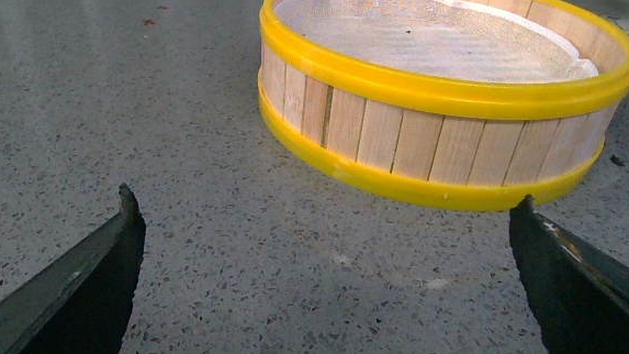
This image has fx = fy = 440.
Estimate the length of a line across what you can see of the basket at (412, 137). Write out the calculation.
Real size ≈ 18.2 cm
Opposite edges: (261, 65), (612, 115)
Size in the image = √((612 - 261)² + (115 - 65)²) = 355 px
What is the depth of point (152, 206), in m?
0.209
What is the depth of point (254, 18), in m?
0.455
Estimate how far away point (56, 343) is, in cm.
6.7
